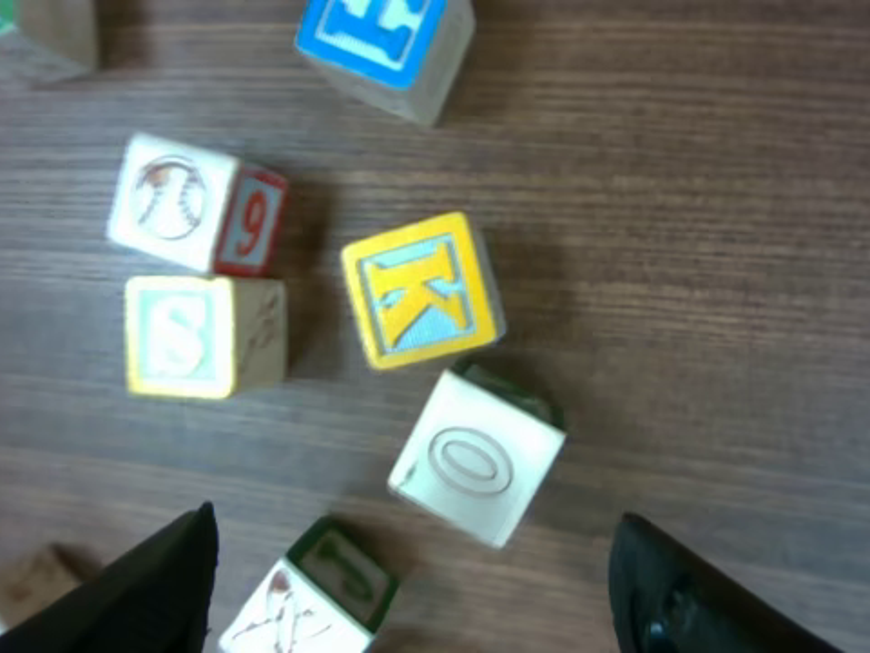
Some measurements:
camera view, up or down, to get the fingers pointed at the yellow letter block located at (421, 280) Up, as the camera sees it.
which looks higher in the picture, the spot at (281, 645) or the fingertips In the picture, the fingertips appear higher than the spot at (281, 645).
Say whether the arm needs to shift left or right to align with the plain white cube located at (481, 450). The plain white cube located at (481, 450)? right.
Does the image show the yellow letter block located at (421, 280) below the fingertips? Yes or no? No.
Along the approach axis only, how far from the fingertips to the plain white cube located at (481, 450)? Something like 36 millimetres.
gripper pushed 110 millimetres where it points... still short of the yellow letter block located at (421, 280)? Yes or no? no
